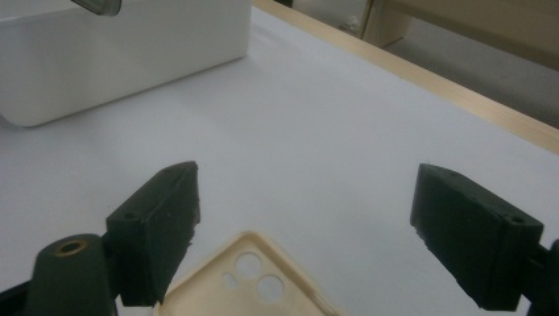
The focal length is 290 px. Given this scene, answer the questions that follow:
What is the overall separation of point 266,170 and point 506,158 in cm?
23.9

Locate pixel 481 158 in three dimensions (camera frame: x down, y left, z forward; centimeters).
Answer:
(0.1, -19.9, 27.9)

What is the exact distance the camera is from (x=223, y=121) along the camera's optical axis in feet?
0.939

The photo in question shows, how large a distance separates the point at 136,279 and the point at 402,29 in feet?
7.733

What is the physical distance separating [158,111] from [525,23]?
1.563m

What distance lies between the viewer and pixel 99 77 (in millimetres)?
268

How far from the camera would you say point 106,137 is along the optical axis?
0.260 meters

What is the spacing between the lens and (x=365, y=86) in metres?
0.352

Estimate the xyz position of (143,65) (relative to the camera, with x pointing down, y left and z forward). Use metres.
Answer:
(-0.094, 0.137, 0.288)

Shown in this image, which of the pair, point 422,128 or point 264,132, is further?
point 422,128

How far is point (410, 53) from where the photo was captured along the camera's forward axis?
1938mm

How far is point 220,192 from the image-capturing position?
22.9 centimetres

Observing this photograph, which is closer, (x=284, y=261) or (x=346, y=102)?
(x=284, y=261)

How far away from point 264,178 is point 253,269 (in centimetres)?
7.8

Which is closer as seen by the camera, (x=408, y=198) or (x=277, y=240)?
(x=277, y=240)

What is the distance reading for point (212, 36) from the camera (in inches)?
12.59

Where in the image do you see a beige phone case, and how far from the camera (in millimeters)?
[253,279], 183 millimeters

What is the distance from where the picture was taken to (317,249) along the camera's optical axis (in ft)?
0.662
